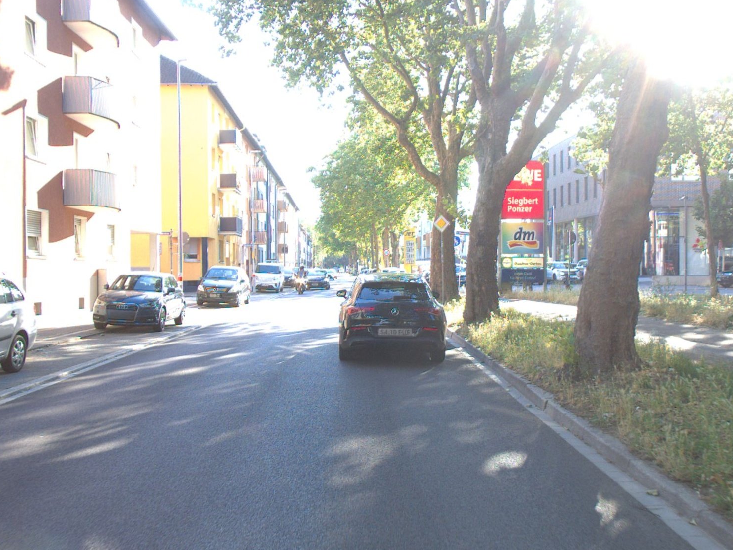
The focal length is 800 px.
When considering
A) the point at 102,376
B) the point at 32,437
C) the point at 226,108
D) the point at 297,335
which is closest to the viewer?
the point at 32,437

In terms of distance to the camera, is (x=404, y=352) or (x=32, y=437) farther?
(x=404, y=352)

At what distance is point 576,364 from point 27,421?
624 cm

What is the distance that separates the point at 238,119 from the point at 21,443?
179ft

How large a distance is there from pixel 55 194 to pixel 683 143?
1004 inches

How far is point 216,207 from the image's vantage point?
53231 mm

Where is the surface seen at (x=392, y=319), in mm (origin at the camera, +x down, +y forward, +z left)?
(656, 12253, -401)

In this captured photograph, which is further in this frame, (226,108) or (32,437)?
(226,108)

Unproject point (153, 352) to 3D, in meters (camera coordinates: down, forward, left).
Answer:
(1.43, 15.57, 4.12)

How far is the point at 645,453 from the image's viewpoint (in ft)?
20.8

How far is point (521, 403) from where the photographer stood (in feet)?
30.4

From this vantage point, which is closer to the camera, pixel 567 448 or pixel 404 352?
pixel 567 448

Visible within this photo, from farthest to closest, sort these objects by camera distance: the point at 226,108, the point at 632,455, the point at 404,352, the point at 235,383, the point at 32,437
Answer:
the point at 226,108 → the point at 404,352 → the point at 235,383 → the point at 32,437 → the point at 632,455

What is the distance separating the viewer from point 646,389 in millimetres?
8281

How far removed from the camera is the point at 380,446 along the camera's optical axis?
692 cm

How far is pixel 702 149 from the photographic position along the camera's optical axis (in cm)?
3182

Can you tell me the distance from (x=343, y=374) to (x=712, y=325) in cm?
846

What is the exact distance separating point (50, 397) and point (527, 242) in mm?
29514

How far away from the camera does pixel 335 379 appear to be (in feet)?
36.2

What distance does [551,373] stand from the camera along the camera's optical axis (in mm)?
9882

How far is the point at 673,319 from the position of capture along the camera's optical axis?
17.3m

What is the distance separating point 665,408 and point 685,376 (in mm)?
1186

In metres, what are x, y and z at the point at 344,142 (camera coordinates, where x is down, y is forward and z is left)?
(-10.73, 68.06, 1.87)
